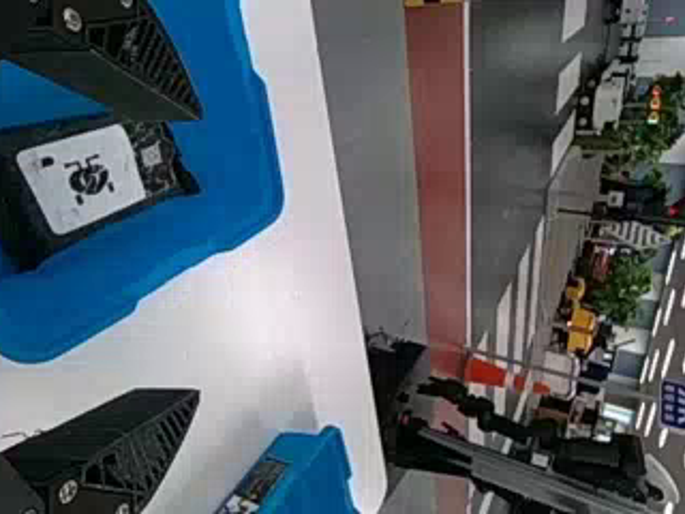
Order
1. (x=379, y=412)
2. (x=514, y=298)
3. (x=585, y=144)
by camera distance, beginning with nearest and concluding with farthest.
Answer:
(x=379, y=412) → (x=514, y=298) → (x=585, y=144)

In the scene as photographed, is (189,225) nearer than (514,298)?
Yes

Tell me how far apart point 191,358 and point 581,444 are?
1.801m

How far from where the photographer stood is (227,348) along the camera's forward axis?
0.507 metres

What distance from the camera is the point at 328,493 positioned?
0.650 meters

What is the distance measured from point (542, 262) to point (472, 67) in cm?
472.8

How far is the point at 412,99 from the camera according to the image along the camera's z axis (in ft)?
8.224

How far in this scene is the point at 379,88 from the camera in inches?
84.82

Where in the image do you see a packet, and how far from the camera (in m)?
[82, 178], 0.311 m

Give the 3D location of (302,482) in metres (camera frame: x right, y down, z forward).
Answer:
(-0.054, 0.315, 0.649)

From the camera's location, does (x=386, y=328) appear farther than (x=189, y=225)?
Yes

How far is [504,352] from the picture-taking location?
5.614 meters

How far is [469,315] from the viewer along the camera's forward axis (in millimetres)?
4087

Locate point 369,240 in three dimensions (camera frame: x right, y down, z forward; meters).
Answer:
(0.139, -0.082, 2.342)

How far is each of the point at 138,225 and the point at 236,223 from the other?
7.5 centimetres

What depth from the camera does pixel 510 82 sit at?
13.370 feet

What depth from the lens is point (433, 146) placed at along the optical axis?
283.3 cm

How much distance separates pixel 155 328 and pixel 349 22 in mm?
1778
